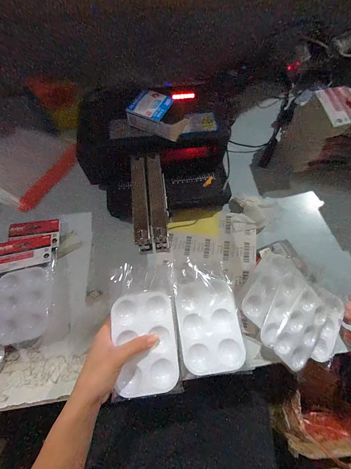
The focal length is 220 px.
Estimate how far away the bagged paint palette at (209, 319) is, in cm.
33.4
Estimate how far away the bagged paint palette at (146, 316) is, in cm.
30.9
